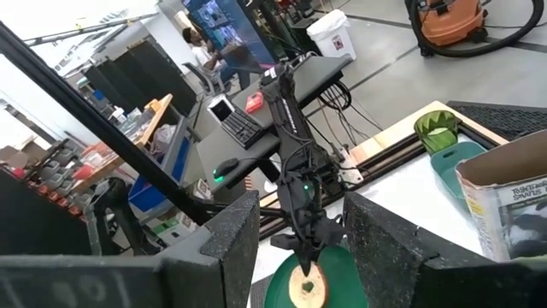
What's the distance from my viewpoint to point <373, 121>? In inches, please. 85 in
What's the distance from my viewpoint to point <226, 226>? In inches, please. 3 in
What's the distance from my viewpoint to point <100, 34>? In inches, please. 177 in
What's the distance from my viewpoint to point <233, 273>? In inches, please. 3 in
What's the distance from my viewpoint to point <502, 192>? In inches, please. 13 in
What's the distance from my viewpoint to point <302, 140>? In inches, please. 25 in
